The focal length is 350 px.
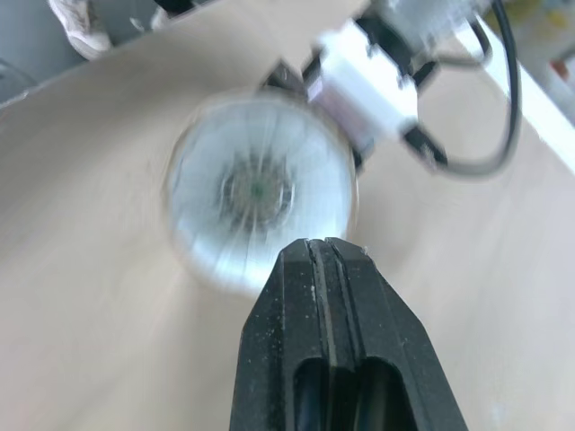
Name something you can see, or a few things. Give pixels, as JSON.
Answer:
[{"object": "shuttlecock", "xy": [256, 189]}]

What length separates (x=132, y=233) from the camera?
0.745 feet

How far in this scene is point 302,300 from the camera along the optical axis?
6.5 cm

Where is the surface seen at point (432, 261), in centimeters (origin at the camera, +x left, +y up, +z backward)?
(-13.6, -4.4, -33.4)

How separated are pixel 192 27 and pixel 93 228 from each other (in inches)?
7.46

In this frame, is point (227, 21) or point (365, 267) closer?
point (365, 267)

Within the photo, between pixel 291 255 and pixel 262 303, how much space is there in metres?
0.014

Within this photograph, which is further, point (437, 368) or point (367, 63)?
point (367, 63)

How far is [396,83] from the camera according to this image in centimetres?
15.3

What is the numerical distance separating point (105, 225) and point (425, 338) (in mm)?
212

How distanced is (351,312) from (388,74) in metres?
0.124

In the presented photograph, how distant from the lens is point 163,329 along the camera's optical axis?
21.9 cm

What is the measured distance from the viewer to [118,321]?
0.685ft

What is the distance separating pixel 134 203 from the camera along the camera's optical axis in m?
0.234

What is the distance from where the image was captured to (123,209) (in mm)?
229

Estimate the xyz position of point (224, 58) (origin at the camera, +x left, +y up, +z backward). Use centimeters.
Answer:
(5.6, 13.5, -30.0)

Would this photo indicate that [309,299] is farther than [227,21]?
No

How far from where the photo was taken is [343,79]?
0.478ft
